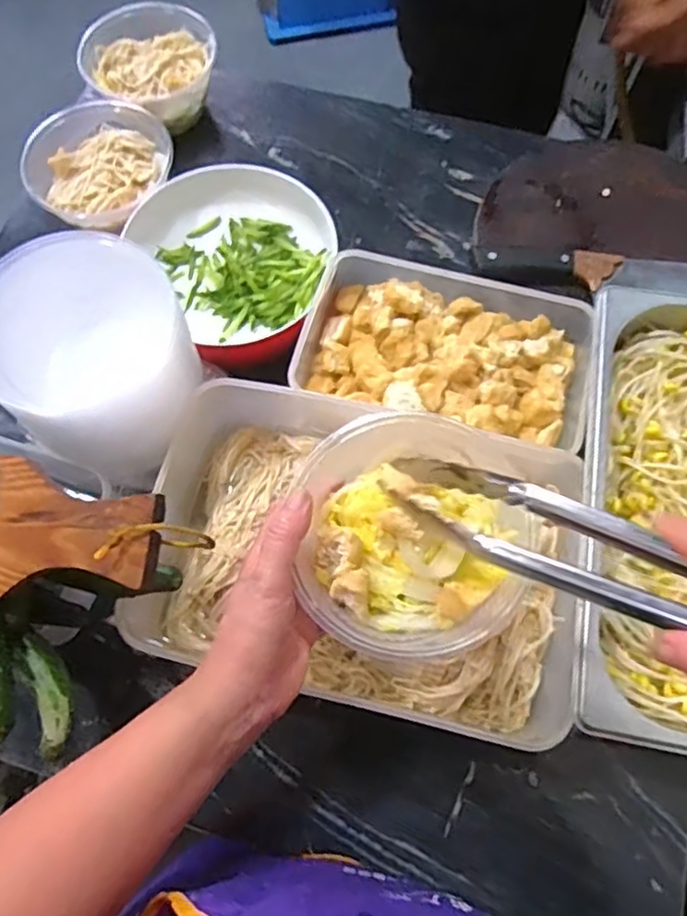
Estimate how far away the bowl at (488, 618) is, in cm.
38.5
